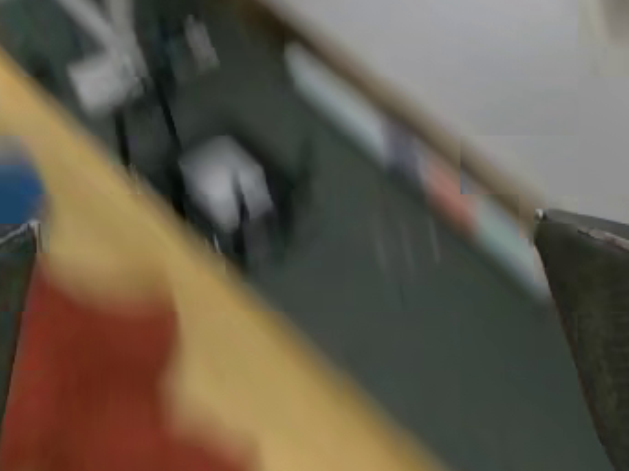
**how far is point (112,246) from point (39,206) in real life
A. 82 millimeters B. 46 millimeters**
B.

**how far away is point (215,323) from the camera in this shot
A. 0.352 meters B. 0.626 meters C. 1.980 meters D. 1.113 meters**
A.

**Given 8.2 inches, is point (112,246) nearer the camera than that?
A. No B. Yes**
A.

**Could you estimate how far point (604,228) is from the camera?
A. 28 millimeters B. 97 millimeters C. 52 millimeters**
B.

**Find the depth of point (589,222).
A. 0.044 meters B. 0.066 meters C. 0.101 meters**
C.

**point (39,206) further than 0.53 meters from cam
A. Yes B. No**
B.

